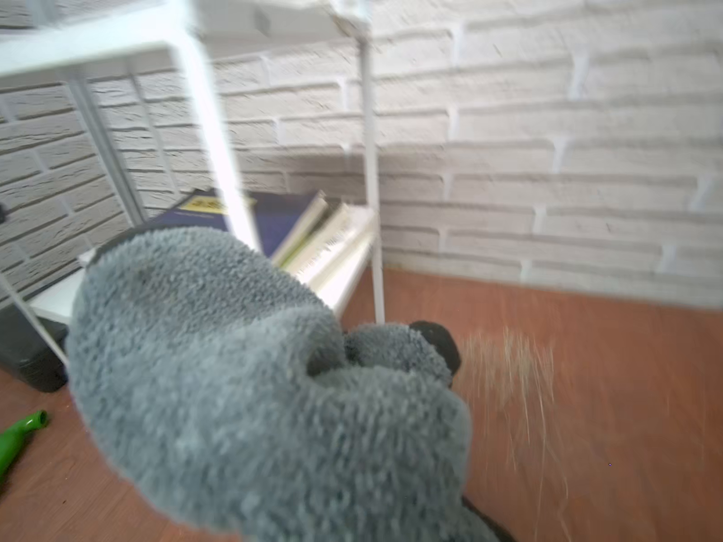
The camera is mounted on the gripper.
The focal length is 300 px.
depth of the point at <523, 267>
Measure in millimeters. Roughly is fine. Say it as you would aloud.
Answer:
five hundred thirty-four millimetres
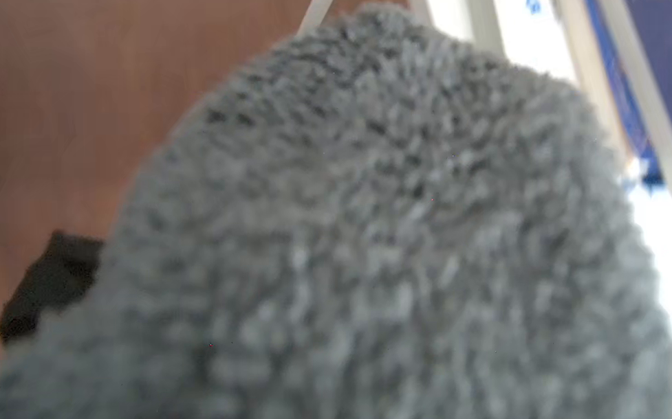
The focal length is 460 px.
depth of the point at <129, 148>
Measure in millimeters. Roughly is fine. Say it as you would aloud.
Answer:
two hundred ninety-three millimetres
